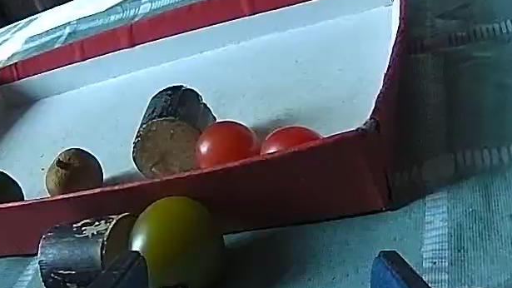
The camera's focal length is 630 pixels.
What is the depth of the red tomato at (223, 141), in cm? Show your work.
Real size ≈ 2.6 cm
Edges: (195, 148), (256, 134)
Size in pixels = √((256 - 195)² + (148 - 134)²) = 63 px
Depth = focal length × real size / size in pixels = 630 × 2.6 / 63 = 26.0 cm
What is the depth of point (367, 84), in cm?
29.9
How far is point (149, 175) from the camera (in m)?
0.281
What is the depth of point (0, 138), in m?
0.422
